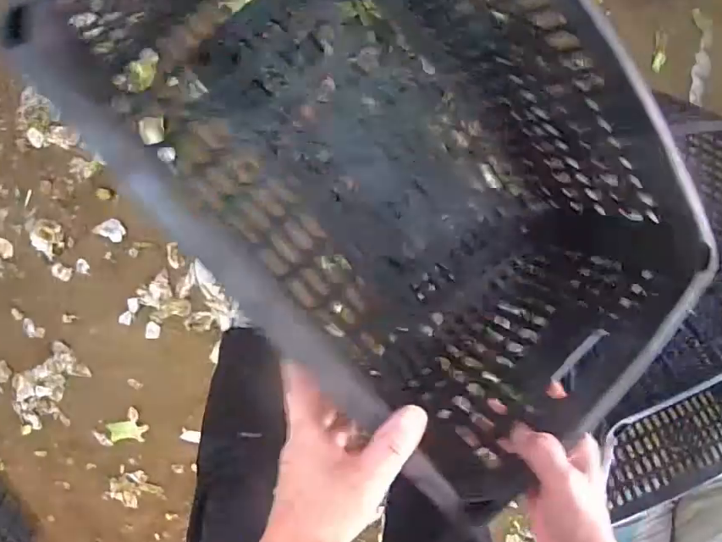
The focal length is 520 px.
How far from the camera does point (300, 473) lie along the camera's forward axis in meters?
0.284

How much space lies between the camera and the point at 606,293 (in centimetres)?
42.4

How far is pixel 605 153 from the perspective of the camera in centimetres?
39.5

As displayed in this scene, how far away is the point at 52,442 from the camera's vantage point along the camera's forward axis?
3.303 ft

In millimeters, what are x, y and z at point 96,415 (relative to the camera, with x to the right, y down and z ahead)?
(-568, 306, 991)

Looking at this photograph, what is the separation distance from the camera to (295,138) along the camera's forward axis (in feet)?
1.481

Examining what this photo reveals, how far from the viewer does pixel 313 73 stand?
0.450 m

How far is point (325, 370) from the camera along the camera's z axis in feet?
1.568

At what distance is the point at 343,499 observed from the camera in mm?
268

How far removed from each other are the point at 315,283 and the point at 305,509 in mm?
241

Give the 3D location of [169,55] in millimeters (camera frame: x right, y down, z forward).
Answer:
(-160, -195, 409)

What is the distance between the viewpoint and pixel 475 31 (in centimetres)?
40.5

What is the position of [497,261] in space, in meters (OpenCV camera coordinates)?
(0.139, -0.011, 0.521)

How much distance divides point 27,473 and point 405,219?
1.151 metres
